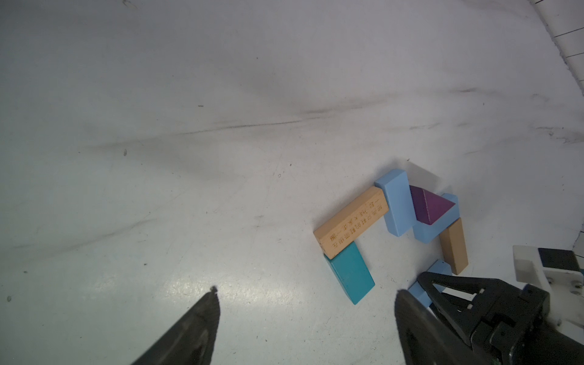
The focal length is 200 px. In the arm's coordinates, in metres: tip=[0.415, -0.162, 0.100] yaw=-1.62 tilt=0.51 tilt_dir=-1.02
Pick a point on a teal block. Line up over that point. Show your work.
Teal block: pixel (349, 273)
Where the gripper would land: (256, 229)
Gap right in the picture ≈ 0.085 m
Gap up in the picture ≈ -0.050 m
Picture right, in the arm's axes = (cos(yaw), sin(yaw)) = (cos(-1.62), sin(-1.62)) = (-0.049, -0.999)
Picture up, in the arm's axes = (-sin(yaw), cos(yaw)) = (0.999, -0.049)
Move = gap right × picture right + gap up × picture up = 0.085 × (-0.049, -0.999) + (-0.050) × (0.999, -0.049) = (-0.054, -0.082) m
New position = tip + move = (0.415, -0.162) + (-0.054, -0.082) = (0.361, -0.244) m
Length of the move = √((-0.054)² + (-0.082)²) = 0.098 m
Lined up before moving (within 0.02 m)? 0.098 ≥ 0.02, so no
